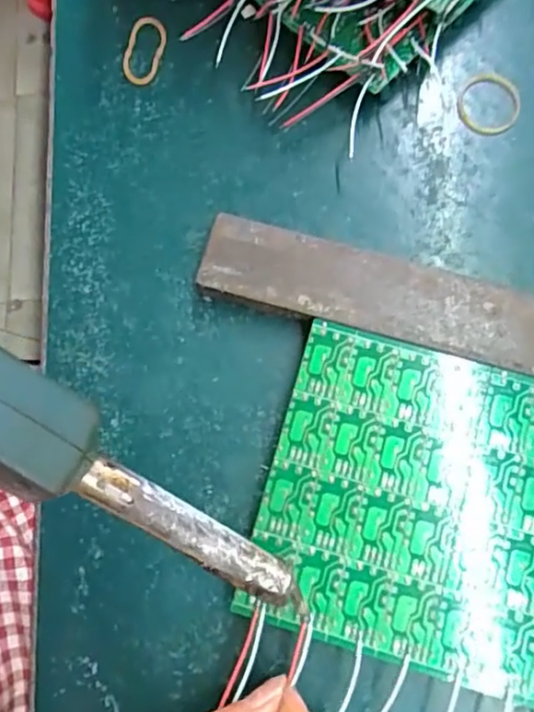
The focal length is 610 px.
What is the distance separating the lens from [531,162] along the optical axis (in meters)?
0.28

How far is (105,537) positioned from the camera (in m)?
0.25

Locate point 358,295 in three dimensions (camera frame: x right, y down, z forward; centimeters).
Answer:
(3.9, -2.6, 25.6)

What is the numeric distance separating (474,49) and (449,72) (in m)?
0.02

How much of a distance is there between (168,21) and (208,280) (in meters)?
0.15

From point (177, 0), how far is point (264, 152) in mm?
94

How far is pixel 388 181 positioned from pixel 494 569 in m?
0.17

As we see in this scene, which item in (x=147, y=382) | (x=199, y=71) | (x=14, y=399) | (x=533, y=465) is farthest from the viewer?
(x=199, y=71)

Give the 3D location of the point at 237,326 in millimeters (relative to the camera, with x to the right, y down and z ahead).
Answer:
(-13, -13, 273)

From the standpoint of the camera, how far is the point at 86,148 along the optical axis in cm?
29.6

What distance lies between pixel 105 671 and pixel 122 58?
0.925ft

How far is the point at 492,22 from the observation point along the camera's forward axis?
0.30m

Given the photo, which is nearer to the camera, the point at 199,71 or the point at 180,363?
the point at 180,363

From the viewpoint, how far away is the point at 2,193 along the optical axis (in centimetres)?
110.6

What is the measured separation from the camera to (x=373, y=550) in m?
0.23

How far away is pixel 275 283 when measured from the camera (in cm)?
25.9

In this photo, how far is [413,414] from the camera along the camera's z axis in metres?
0.24

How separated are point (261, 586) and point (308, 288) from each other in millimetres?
120

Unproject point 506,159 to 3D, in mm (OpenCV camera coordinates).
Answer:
(112, -92, 281)

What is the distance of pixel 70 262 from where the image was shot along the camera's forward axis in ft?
0.93

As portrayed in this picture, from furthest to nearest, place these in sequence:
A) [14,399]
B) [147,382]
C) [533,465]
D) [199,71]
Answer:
[199,71] > [147,382] > [533,465] > [14,399]

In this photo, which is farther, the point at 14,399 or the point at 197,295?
the point at 197,295
